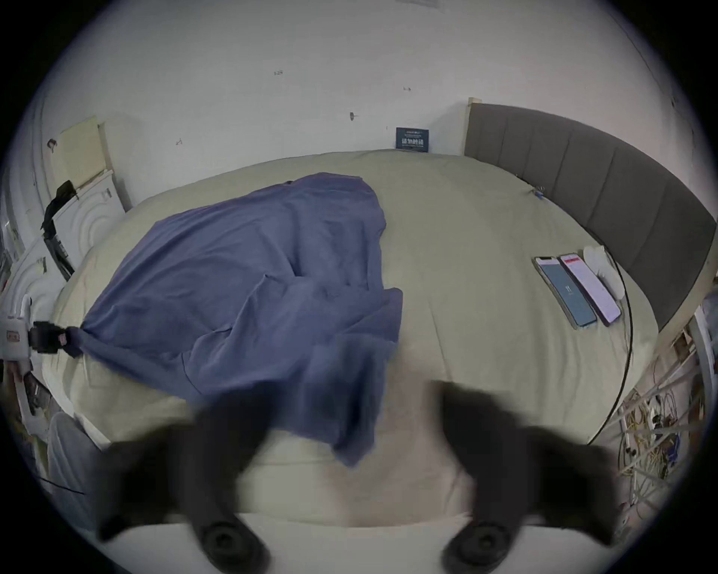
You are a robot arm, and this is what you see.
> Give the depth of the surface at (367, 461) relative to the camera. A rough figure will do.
0.15 meters.
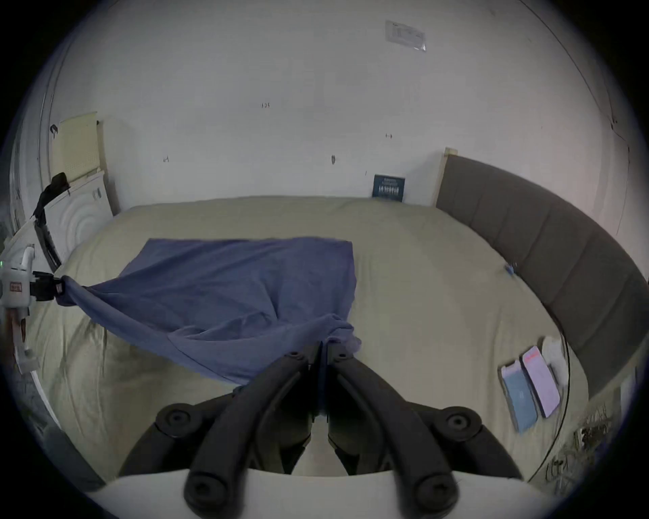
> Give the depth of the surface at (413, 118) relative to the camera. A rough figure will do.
0.72 meters.
